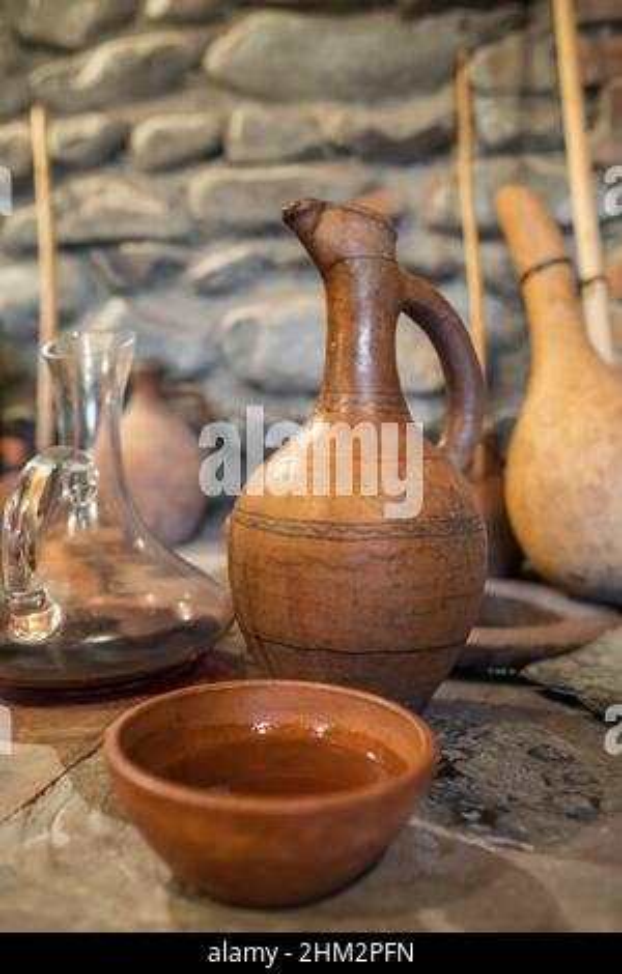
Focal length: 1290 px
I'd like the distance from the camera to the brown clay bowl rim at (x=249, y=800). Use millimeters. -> 558mm
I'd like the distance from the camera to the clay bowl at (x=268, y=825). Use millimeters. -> 556mm
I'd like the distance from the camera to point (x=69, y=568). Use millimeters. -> 871mm
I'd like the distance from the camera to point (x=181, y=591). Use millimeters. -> 885mm
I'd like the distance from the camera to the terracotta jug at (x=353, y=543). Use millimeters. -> 728mm
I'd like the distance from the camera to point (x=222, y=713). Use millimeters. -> 663mm
